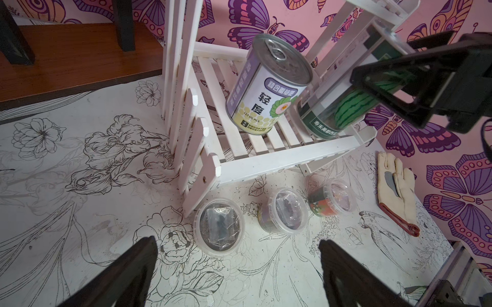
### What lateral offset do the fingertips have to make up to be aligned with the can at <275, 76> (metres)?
right 0.035

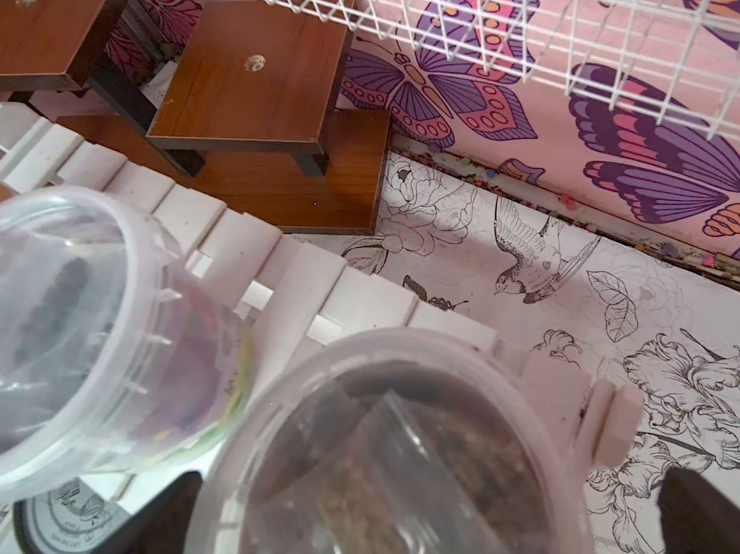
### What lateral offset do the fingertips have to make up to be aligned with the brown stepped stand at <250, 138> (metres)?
left 0.149

